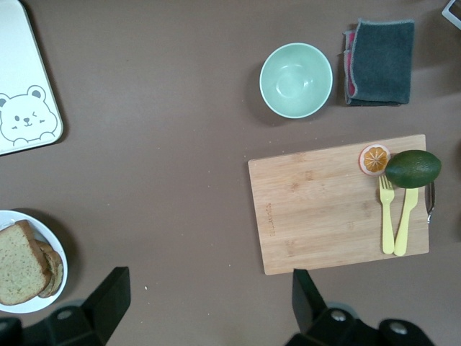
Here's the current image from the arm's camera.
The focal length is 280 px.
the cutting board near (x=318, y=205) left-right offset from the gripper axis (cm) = right 17.9
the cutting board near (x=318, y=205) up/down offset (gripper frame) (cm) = down 4.4
